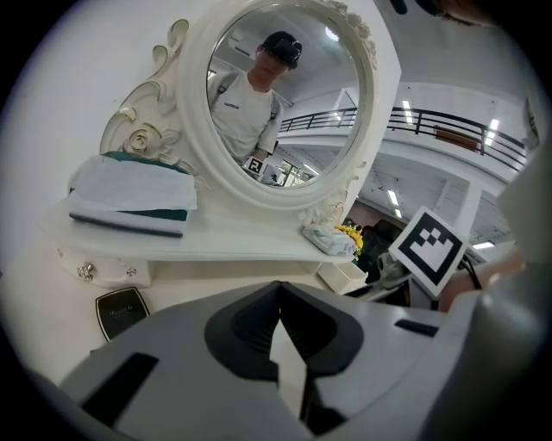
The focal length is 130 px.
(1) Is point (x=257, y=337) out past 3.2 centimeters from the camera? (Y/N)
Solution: Y
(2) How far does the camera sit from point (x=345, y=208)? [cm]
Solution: I'd say 55.9 centimeters.
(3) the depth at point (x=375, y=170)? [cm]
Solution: I'd say 318.0 centimeters.
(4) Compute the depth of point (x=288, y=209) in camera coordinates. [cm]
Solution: About 32.3 centimeters.
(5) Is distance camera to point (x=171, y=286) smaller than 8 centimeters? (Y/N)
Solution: N
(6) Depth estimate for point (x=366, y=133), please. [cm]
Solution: 33.4 centimeters.
